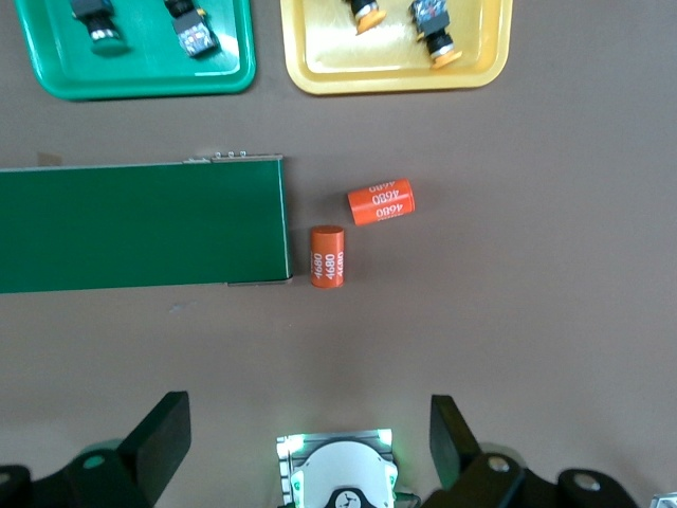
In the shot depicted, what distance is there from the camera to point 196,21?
0.456m

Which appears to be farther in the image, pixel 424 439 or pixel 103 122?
pixel 424 439

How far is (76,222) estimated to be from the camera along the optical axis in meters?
0.482

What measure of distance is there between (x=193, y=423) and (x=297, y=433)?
0.578ft

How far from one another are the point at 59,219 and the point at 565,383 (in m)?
0.792

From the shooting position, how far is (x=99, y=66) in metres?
0.491

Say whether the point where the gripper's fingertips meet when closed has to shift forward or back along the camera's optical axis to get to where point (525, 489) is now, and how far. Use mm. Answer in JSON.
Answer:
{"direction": "back", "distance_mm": 65}

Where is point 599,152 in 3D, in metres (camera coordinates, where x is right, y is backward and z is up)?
(0.356, -0.560, 0.142)

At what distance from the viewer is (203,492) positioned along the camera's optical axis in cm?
73.5

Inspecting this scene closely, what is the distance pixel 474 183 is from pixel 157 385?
1.892ft

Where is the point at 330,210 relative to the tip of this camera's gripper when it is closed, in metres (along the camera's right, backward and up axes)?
(-0.004, -0.406, 0.123)

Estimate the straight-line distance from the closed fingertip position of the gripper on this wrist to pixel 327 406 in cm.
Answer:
55.5

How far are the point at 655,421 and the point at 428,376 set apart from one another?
1.444 ft

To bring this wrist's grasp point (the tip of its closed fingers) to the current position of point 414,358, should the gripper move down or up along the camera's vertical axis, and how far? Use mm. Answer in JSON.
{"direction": "down", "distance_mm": 106}

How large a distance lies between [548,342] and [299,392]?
41.4 centimetres

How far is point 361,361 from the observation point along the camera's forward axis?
2.153ft

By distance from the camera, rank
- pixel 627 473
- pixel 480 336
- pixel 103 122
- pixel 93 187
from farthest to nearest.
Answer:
pixel 627 473 → pixel 480 336 → pixel 103 122 → pixel 93 187

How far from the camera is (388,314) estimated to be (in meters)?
0.631

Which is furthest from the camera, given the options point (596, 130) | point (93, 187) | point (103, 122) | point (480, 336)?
point (480, 336)

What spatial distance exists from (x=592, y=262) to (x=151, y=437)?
665mm

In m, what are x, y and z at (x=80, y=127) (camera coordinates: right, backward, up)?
(-0.330, -0.513, 0.162)

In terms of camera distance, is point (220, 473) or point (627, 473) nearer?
point (220, 473)

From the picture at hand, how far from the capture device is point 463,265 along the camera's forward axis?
0.608m

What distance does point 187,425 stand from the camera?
14.7 centimetres

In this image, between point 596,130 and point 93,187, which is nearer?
point 93,187

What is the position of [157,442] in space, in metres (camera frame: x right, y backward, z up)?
(-0.056, -0.123, -0.057)

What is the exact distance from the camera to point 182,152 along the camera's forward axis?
531 mm
